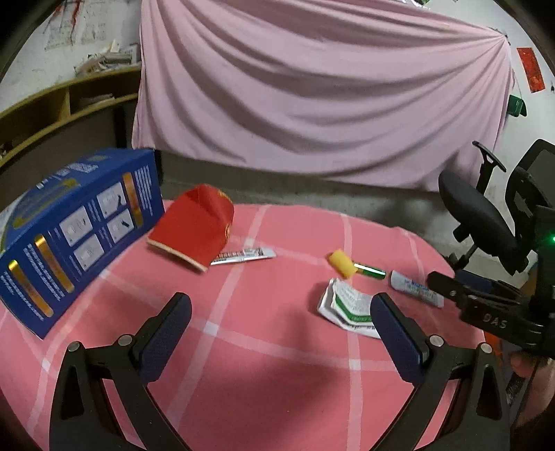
depth to the point at [298, 170] (millimetres) ... 921
depth to the point at [228, 160] (millimetres) ... 910
depth to the point at [342, 328] (millimetres) ... 152
depth to the point at [187, 303] (millimetres) ... 103
depth to the point at [153, 179] (millimetres) ... 169
depth to the point at [409, 146] (millimetres) ... 765
